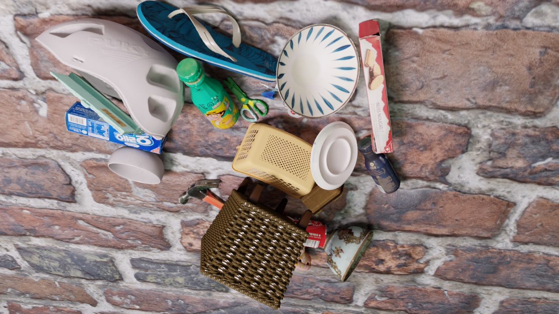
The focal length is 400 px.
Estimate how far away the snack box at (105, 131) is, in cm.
95.7
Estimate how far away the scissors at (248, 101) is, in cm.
89.7
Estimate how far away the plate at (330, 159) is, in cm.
89.5
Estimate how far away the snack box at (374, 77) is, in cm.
81.2
